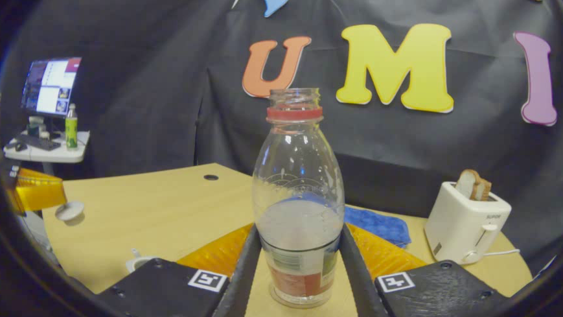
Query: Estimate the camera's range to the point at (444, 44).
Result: 37.3 centimetres from the camera.
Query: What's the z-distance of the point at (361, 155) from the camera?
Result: Its depth is about 58.1 centimetres.
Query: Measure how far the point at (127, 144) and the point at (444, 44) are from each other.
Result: Straight line: 148.7 centimetres.
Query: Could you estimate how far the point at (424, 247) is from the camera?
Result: Approximately 36.5 centimetres.
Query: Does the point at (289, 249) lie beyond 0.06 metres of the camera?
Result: Yes.
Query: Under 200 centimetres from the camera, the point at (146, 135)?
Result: Yes.
